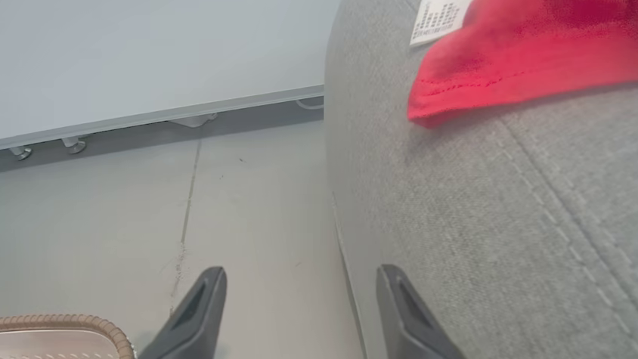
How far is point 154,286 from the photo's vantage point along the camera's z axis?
1.633 ft

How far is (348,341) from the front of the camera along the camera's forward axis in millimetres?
423

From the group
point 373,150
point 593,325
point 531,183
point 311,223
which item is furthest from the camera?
point 311,223

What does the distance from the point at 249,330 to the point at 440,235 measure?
366 mm

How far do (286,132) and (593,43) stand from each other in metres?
0.647

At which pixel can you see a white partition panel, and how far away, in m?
[76,32], 0.580 m

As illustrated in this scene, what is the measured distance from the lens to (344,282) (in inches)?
19.23

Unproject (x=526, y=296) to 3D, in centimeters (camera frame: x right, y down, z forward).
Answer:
(6.0, 3.4, 10.6)

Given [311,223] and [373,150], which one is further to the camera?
[311,223]

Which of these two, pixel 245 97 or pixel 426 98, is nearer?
pixel 426 98

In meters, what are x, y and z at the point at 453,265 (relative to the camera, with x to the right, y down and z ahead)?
(0.049, 0.031, 0.133)

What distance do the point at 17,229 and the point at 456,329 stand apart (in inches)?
29.37

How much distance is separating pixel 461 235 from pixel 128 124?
69.6 cm

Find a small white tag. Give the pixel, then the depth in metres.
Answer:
(442, 14), 0.197 metres

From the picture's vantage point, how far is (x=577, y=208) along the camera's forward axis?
4.16 inches

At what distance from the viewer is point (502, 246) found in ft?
0.388

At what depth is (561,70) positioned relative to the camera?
0.436ft

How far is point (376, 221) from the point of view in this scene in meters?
0.203

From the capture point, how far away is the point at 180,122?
2.518 feet
